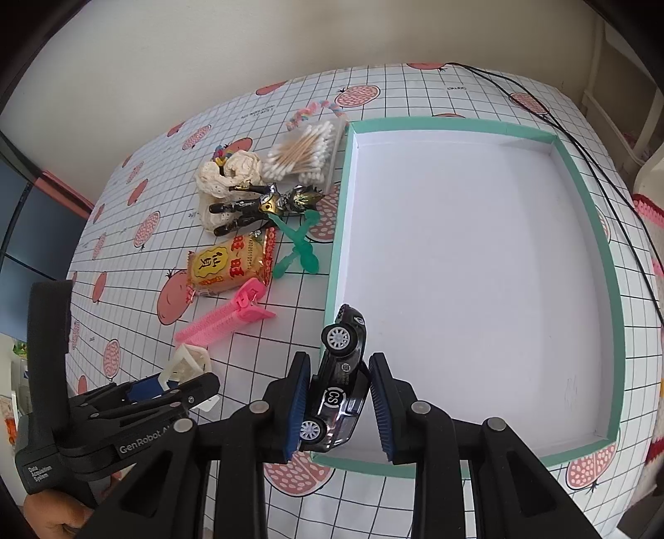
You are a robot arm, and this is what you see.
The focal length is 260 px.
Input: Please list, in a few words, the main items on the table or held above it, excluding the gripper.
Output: Toy car, tray, cotton swabs, wrapped snack, action figure, pink clip
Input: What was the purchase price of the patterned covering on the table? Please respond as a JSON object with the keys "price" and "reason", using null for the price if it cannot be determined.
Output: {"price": null, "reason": "The purchase price cannot be determined from the photo."}
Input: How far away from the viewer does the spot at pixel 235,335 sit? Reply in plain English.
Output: The depth is 23.6 cm.
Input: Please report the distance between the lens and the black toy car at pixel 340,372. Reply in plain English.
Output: 10.8 cm, roughly.
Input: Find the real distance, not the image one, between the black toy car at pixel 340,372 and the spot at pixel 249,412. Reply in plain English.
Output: roughly 4.6 cm
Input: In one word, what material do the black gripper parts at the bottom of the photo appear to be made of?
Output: Plastic
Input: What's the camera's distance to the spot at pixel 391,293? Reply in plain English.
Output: Its depth is about 21.3 cm.
